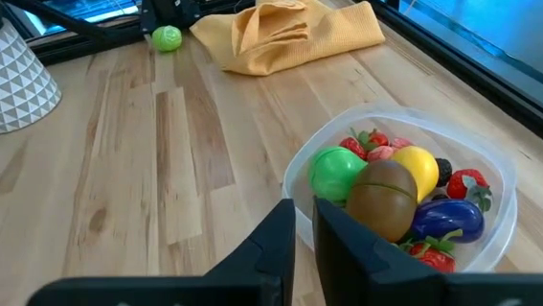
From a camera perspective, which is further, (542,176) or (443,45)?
(443,45)

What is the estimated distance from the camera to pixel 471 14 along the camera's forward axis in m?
2.57

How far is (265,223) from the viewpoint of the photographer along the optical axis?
0.09m

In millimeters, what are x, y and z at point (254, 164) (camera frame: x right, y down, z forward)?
(-19, 13, 361)

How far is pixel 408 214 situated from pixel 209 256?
17.7 centimetres

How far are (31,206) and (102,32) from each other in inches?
16.14

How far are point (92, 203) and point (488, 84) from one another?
1.593 feet

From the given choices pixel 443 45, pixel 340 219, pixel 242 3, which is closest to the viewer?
pixel 340 219

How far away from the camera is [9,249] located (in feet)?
1.08

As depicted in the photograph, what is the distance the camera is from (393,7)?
1.973ft

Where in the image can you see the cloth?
(291,28)

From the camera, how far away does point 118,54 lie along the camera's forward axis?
630 mm

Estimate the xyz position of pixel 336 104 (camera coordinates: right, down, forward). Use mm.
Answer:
(86, -64, 414)

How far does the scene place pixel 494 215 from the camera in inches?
9.69

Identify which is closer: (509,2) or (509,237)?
(509,237)

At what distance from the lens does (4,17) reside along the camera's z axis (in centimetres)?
45.4

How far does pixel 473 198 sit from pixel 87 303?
0.29 m

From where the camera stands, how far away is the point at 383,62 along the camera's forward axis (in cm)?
46.4
